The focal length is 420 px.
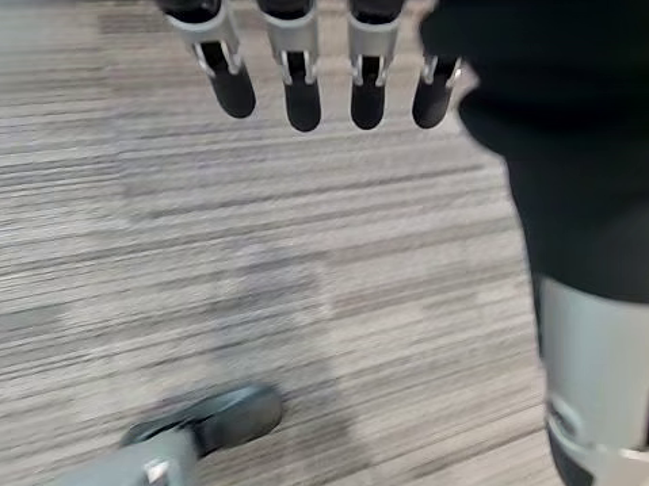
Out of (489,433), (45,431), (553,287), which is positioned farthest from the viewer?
(489,433)

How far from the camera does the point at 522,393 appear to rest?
22.92 inches

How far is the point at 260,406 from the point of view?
48.6 cm

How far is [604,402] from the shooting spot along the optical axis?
0.072 m

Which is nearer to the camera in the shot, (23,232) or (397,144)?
(23,232)

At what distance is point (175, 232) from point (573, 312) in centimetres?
50.5

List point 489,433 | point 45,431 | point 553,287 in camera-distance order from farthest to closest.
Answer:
point 489,433 → point 45,431 → point 553,287

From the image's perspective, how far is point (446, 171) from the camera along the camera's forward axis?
612 mm

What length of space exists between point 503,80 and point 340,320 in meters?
0.501

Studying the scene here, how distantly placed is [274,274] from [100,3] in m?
0.393

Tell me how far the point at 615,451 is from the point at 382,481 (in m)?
0.524

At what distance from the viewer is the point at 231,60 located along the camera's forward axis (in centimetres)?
14.5

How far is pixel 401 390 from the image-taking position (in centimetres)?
54.9

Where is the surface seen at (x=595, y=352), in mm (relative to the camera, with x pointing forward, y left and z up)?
(69, -45, -18)

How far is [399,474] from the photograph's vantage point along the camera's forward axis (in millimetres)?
534

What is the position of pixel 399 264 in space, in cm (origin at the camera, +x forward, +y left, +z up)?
(57.2, -10.2, -3.0)

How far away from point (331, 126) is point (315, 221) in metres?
0.137

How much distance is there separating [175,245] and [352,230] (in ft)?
0.731

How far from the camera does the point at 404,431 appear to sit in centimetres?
54.2

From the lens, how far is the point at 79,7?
1.756 ft

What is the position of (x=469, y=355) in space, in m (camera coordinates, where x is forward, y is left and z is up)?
(0.573, -0.200, -0.156)

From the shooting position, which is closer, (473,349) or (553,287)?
(553,287)
